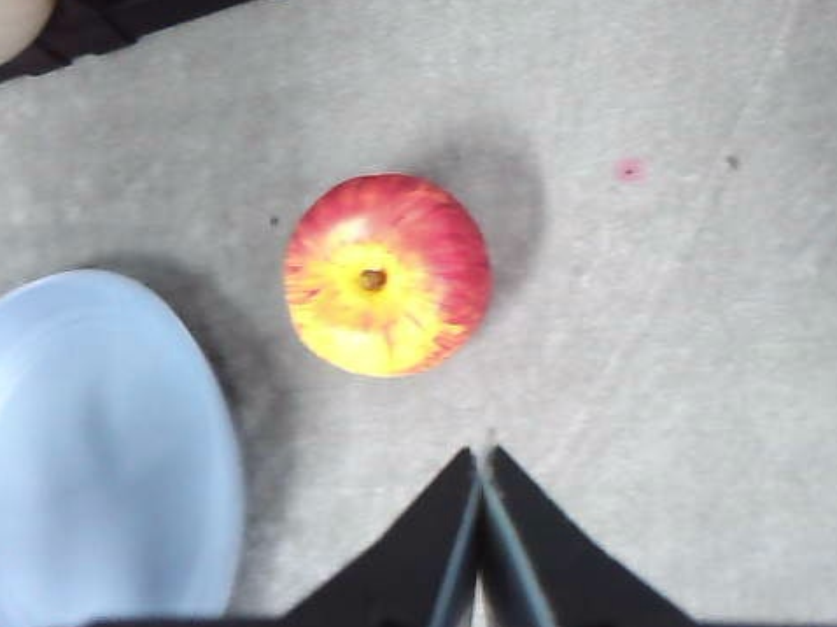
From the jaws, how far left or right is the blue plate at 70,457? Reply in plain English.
To line the gripper up with the blue plate at 70,457, it needs to move 202 millimetres to the left.
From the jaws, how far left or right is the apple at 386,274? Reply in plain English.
To line the gripper up with the apple at 386,274, it needs to move 34 millimetres to the left.
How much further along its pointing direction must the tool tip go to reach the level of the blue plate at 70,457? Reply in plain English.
For the fingertips to be even with the blue plate at 70,457, the arm must advance 222 millimetres.
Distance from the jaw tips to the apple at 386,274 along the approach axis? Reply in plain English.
The approach-axis offset between the TCP and the apple at 386,274 is 144 millimetres.
